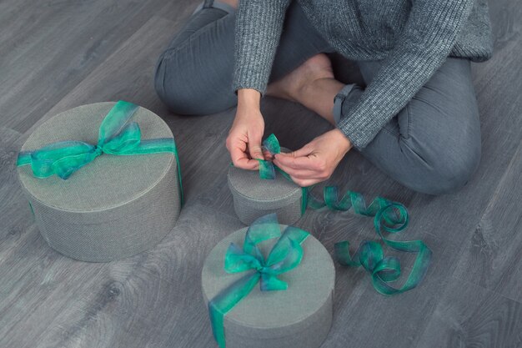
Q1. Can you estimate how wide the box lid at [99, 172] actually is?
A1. 23.5 centimetres.

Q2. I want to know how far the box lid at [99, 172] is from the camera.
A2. 171.7 centimetres.

